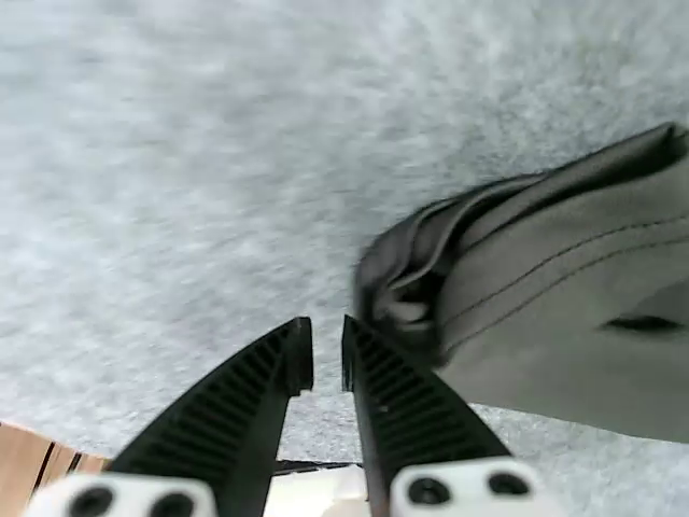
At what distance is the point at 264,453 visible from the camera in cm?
10.0

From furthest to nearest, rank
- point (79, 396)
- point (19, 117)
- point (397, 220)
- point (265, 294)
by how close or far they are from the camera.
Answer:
point (79, 396)
point (265, 294)
point (397, 220)
point (19, 117)

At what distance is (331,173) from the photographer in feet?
0.411

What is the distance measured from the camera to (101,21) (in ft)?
0.314

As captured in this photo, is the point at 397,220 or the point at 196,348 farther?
the point at 196,348

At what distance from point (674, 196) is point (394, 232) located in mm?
65

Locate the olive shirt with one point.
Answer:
[537,290]

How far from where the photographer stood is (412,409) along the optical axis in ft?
0.303

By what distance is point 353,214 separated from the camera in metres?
0.136

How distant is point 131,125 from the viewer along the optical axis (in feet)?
0.370

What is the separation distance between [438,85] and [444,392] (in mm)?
66

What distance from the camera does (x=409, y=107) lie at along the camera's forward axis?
11.3cm

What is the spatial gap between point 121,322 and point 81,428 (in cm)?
8.1

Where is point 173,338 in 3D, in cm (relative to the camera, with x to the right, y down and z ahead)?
(-5.6, 3.0, 17.3)

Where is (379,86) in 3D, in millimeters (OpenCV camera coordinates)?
(11, -37, 109)

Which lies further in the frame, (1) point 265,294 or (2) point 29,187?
(1) point 265,294

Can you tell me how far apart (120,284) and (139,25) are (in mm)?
82

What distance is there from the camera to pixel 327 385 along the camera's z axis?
7.82 inches
